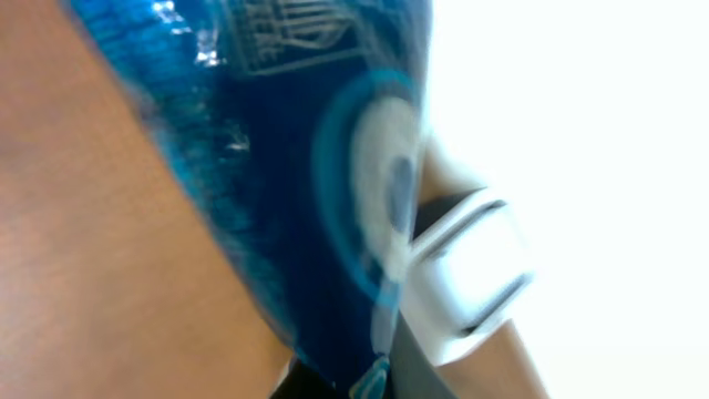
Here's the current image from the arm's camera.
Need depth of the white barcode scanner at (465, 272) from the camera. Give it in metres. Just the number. 0.243
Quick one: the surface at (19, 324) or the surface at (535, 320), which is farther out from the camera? surface at (535, 320)
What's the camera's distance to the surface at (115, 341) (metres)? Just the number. 0.191
